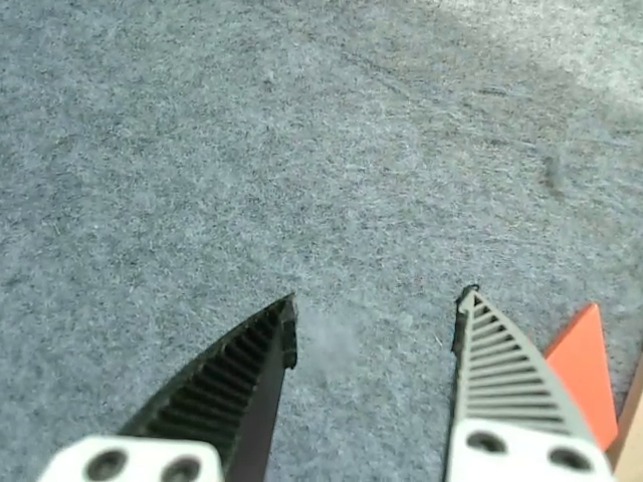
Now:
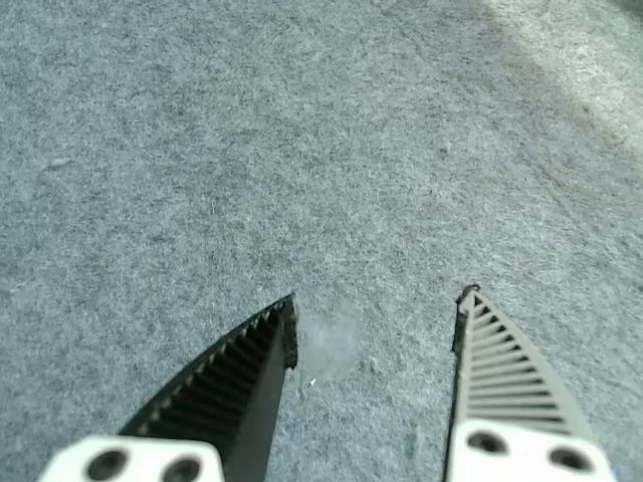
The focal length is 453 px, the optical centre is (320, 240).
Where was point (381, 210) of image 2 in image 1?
[225, 165]
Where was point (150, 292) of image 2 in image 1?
[24, 337]
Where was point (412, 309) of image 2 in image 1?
[285, 249]
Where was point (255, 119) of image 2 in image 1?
[69, 124]
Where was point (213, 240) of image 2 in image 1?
[68, 261]
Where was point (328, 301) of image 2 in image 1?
[202, 274]
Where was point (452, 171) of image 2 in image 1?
[283, 99]
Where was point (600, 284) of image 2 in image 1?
[454, 153]
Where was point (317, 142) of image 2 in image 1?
[140, 121]
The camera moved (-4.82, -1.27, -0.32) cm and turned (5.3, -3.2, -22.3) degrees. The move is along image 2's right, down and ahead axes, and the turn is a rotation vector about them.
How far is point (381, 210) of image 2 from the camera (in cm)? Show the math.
Match in image 1: (225, 165)
Lens distortion: small
Corrected for the turn = (225, 165) rotated by (-5.3, 3.2, 22.3) degrees = (278, 182)
Shift in x = 278 - 381 = -103 px
Pixels from centre = 278 - 320 = -42 px
Depth = (focal length × move right - pixels from centre × move ahead) / shift = (453 × (-4.82) - (-42) × (-0.32)) / (-103) = (-2183.46 - 13.44) / (-103) = -2196.9 / (-103) = 21.3 cm
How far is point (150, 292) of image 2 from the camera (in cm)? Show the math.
Match in image 1: (24, 337)
Lens distortion: small
Corrected for the turn = (24, 337) rotated by (-5.3, 3.2, 22.3) degrees = (33, 263)
Shift in x = 33 - 150 = -117 px
Pixels from centre = 33 - 320 = -287 px
Depth = (focal length × move right - pixels from centre × move ahead) / shift = (453 × (-4.82) - (-287) × (-0.32)) / (-117) = (-2183.46 - 91.84) / (-117) = -2275.3 / (-117) = 19.4 cm
